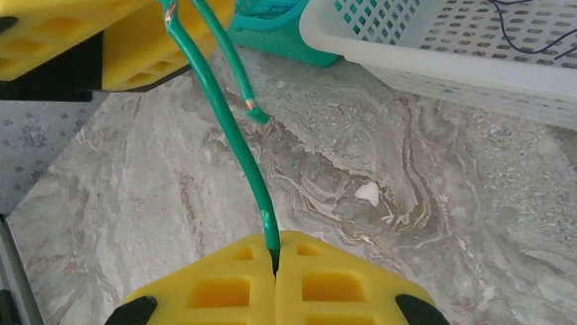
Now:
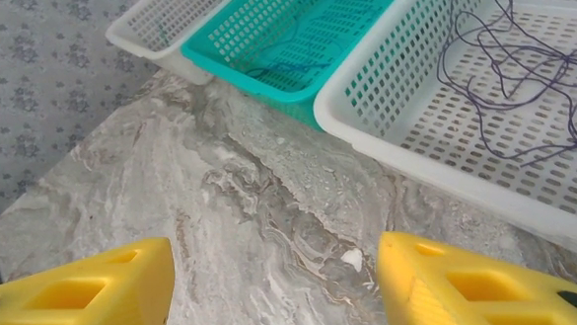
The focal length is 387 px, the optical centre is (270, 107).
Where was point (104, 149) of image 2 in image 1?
[106, 127]
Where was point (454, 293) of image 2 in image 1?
on the gripper
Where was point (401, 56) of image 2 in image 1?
out of view
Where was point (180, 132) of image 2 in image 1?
[179, 96]
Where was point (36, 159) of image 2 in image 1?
[46, 148]
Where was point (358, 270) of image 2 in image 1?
[375, 204]
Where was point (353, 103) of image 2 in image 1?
[347, 18]
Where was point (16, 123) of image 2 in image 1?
[18, 115]
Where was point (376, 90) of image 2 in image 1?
[373, 2]
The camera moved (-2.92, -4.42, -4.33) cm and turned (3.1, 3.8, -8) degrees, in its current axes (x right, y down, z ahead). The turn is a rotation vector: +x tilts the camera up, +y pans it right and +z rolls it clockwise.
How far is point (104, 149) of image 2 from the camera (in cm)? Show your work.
In image 1: (106, 127)
Lens distortion: small
Without the rotation = (106, 127) rotated by (-3.1, -3.8, 8) degrees = (72, 123)
Disparity in x = 72 - 104 = -32 px
Pixels from centre = 72 - 270 = -198 px
Depth = (focal length * move right - pixels from centre * move ahead) / disparity = (387 * (-2.92) - (-198) * (-4.33)) / (-32) = (-1130.04 - 857.34) / (-32) = -1987.38 / (-32) = 62.1 cm
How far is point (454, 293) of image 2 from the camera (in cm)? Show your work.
In image 1: it moves with the camera, so can't triangulate
Depth ≈ 6.3 cm
